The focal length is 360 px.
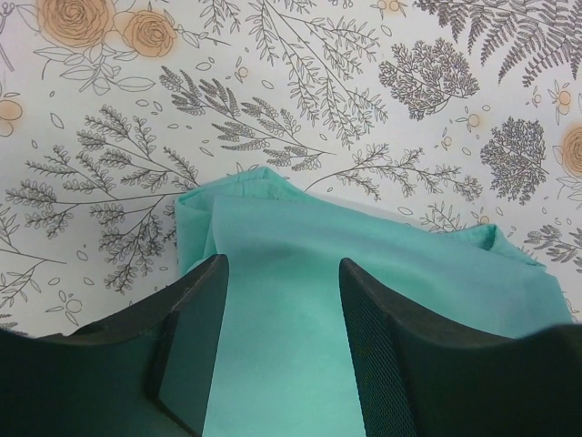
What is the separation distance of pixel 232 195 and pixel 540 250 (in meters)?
0.235

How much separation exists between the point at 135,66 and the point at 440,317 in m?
0.205

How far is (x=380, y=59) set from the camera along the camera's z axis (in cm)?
23.4

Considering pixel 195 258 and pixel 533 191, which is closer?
pixel 195 258

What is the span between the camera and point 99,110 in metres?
0.202

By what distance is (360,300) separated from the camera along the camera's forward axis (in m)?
0.104

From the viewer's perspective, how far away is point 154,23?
0.205 meters

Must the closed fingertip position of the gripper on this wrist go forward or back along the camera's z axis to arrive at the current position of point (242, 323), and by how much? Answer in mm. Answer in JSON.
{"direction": "forward", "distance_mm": 47}

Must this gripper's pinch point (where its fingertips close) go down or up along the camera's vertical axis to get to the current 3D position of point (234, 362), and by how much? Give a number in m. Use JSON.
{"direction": "down", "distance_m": 0.060}

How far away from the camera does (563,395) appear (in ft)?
0.110

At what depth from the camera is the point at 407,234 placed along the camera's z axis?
22.1 centimetres

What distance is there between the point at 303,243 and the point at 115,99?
13.5 centimetres

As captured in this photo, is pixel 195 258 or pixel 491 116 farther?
pixel 491 116

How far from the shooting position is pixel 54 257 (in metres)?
0.200

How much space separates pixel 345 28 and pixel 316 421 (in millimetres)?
245

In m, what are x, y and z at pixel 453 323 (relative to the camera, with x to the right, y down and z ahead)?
(0.038, 0.023, 0.080)

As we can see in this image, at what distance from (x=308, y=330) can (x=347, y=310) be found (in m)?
0.090

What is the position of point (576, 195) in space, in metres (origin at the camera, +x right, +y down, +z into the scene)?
(0.226, -0.020, 0.272)

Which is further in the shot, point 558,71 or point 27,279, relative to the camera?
point 558,71

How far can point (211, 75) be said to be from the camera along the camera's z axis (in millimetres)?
213

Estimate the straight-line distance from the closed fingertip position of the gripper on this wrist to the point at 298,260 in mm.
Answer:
45

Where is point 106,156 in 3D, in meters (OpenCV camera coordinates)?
(-0.102, -0.038, 0.204)

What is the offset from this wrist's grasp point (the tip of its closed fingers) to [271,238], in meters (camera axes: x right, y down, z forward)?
(-0.005, -0.009, 0.039)

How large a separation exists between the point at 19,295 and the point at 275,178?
161mm

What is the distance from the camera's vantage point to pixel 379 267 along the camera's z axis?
20.2 centimetres
